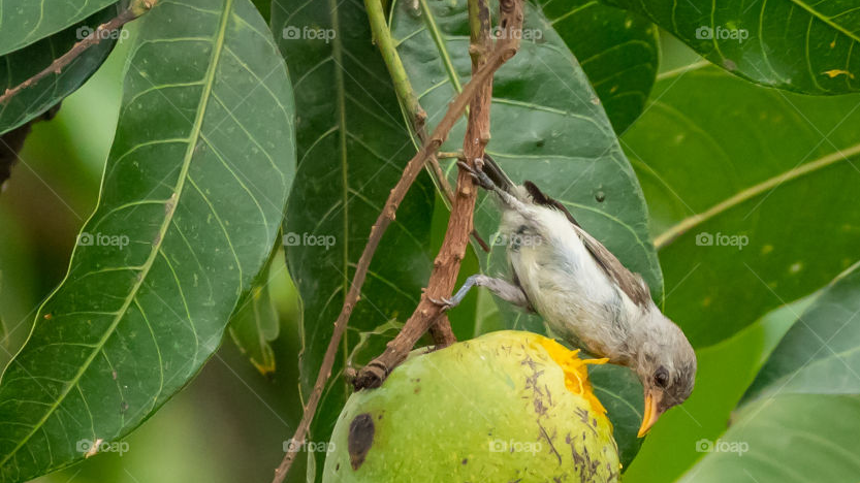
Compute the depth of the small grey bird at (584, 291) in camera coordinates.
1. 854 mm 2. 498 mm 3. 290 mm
2

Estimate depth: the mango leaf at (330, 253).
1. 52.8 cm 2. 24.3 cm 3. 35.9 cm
1

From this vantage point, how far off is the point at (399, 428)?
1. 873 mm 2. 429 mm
2

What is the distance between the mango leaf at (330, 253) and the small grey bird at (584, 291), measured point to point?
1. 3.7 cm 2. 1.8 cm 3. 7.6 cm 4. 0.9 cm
3

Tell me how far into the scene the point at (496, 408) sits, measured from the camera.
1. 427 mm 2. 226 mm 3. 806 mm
1

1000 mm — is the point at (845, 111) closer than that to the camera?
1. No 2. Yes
2

